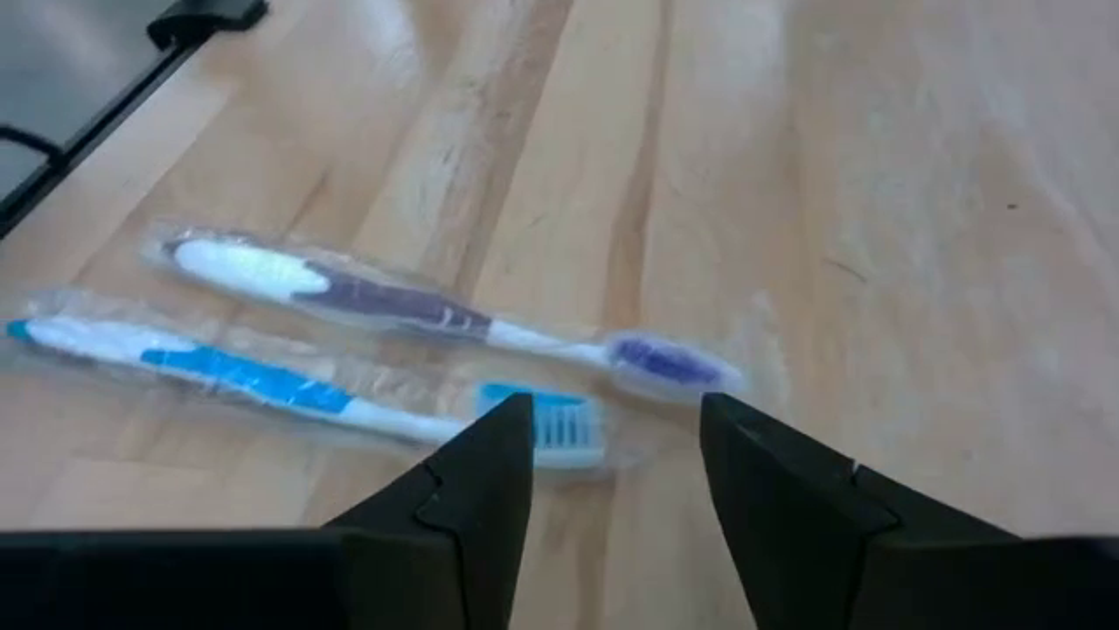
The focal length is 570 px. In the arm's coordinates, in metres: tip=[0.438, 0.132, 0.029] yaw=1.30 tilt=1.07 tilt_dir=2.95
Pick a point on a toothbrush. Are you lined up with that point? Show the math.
Toothbrush: pixel (658, 368)
Spot straight below the gripper: (623, 473)
Error right in the picture ≈ 0.010 m
Error up in the picture ≈ 0.016 m
Picture right, in the arm's axes = (cos(yaw), sin(yaw)) = (cos(1.30), sin(1.30)) = (0.267, 0.964)
Picture up, in the arm's axes = (-sin(yaw), cos(yaw)) = (-0.964, 0.267)
Move = error right · picture right + error up · picture up = 0.010 · (0.267, 0.964) + 0.016 · (-0.964, 0.267) = (-0.013, 0.014) m
Target = tip + move = (0.438, 0.132) + (-0.013, 0.014) = (0.425, 0.146) m
Length of the move = √((-0.013)² + 0.014²) = 0.019 m
Lined up (within 0.02 m)? 0.019 < 0.02, so yes
